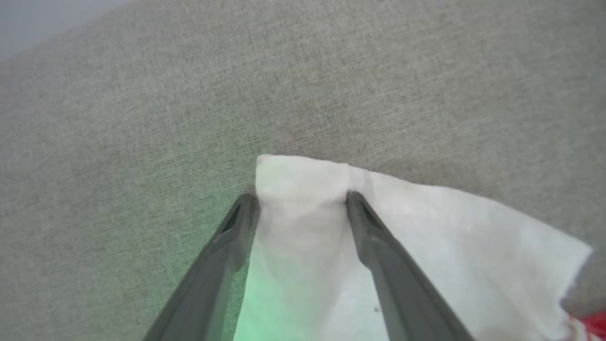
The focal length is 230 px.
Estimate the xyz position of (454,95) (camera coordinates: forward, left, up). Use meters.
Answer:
(0.106, -0.071, 0.031)

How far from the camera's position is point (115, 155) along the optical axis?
11.0 cm

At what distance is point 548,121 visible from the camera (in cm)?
10.6

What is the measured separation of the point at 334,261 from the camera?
105mm

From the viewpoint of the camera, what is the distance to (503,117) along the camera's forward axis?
0.106 m

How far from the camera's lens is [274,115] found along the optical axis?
0.354 ft

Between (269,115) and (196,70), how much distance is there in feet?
0.134

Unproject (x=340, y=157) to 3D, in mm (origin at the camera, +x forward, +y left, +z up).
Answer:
(107, -18, 2)

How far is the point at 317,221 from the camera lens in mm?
106

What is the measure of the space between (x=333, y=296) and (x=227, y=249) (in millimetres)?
59

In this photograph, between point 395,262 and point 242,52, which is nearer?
point 395,262

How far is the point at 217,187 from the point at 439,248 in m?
0.107

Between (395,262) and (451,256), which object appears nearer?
(395,262)

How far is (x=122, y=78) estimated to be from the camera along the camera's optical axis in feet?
0.363

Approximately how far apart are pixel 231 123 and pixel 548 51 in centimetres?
15.8

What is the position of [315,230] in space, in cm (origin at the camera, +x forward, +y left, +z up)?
(10.6, -0.6, -3.1)

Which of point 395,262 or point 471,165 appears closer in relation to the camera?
point 395,262

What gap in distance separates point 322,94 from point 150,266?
0.380 feet

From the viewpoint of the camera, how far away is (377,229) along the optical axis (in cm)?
8.0

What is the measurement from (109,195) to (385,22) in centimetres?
15.5

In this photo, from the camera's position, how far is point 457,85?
0.349 ft
